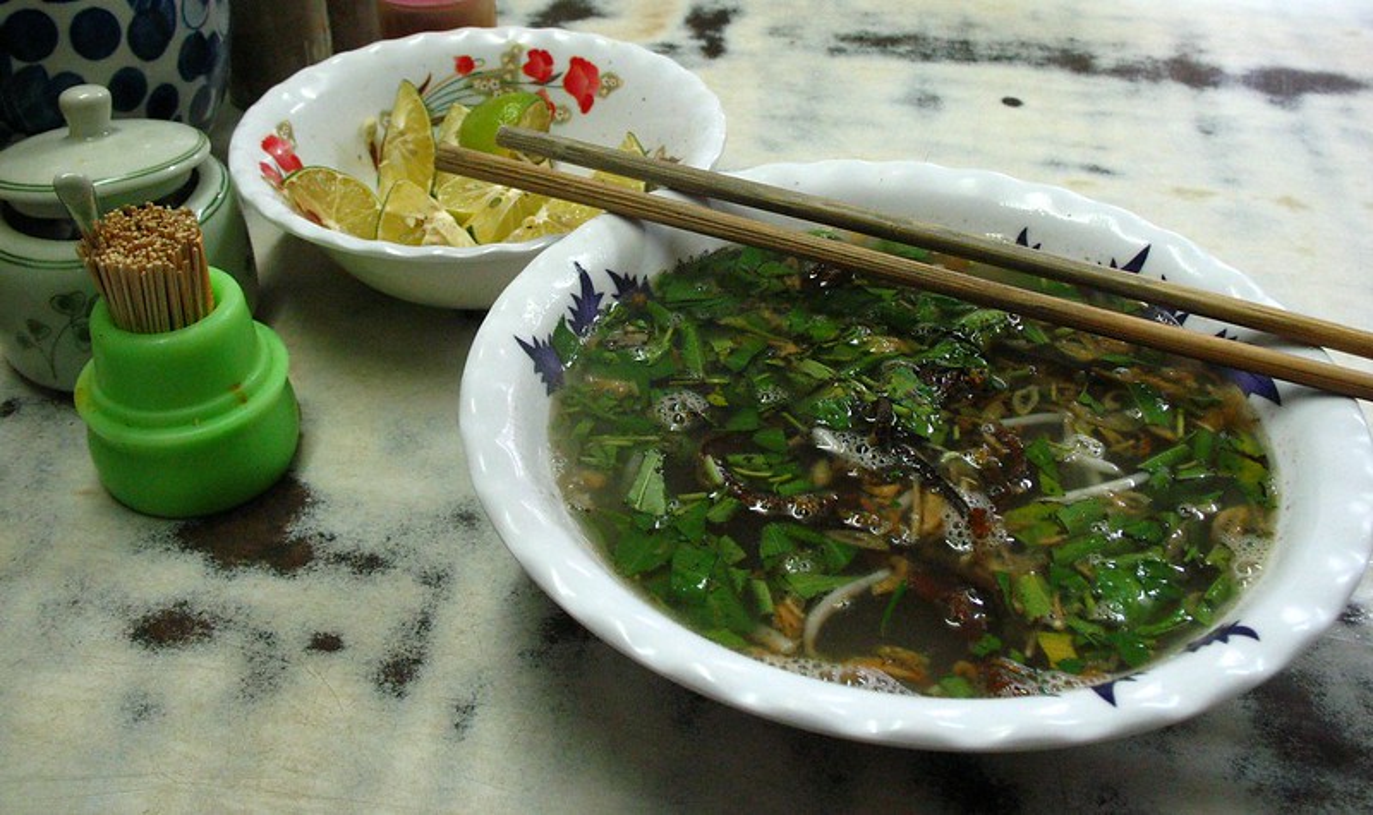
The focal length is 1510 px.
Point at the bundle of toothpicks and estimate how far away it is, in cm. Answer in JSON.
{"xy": [150, 268], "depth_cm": 32.3}
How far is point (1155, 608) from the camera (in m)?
0.299
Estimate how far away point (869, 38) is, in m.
0.573
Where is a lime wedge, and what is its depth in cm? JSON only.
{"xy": [407, 143], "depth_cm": 42.8}
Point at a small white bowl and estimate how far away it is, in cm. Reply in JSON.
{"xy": [472, 69], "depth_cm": 45.3}
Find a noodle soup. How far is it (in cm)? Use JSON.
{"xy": [907, 479], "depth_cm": 32.3}
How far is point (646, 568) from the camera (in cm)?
30.0
